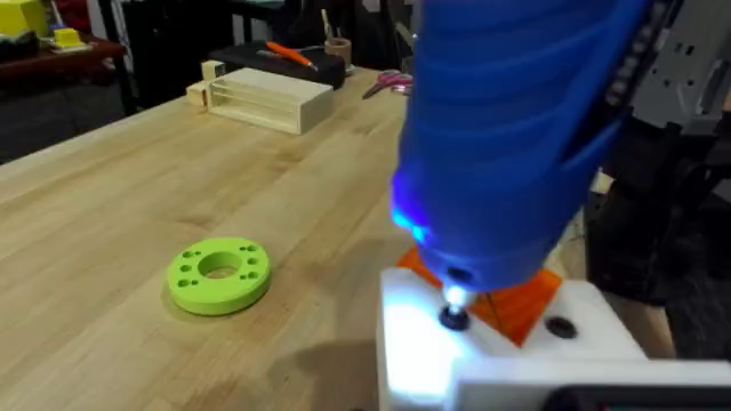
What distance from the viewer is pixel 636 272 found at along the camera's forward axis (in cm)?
42.2

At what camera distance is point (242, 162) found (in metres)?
0.58

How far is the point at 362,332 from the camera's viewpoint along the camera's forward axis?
0.35 m

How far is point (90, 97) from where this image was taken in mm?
2978

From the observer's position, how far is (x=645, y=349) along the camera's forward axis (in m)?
0.36

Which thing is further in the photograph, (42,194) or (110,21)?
(110,21)

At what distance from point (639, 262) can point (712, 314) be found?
1322mm

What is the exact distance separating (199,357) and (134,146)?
0.40m

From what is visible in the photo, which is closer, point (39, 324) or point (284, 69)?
point (39, 324)

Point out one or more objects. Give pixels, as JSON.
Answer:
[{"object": "white holder", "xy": [501, 349]}]

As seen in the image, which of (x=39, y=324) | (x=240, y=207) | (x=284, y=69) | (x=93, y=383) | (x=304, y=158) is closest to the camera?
(x=93, y=383)

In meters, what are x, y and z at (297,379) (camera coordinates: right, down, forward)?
(-0.048, 0.126, 0.309)

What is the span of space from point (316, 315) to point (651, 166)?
0.34 m

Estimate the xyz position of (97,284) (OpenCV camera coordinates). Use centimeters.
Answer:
(-23.6, 6.7, 37.1)

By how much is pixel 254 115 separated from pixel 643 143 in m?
0.55

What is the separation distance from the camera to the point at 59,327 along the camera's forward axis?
1.088ft

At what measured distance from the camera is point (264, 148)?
62.0cm

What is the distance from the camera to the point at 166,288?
37.5cm
